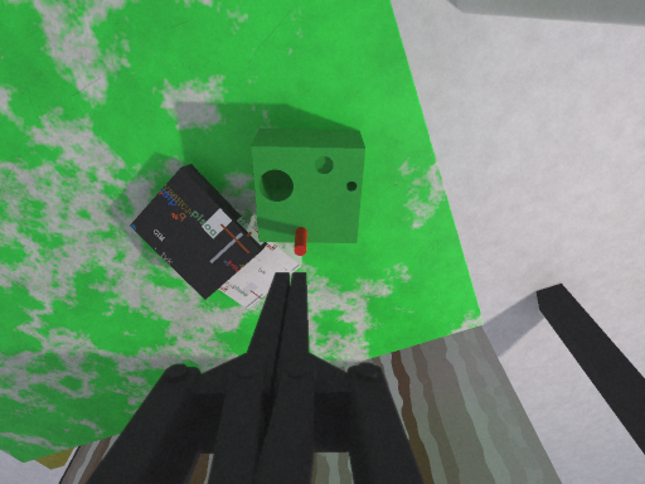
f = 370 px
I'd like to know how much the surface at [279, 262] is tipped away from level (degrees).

0

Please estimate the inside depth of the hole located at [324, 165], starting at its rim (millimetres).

7

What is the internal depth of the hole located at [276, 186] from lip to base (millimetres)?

40

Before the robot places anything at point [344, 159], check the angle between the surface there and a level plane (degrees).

0

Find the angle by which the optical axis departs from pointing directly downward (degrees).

33

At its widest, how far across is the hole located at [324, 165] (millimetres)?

21

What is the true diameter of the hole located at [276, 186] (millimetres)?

41

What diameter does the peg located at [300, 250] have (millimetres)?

15

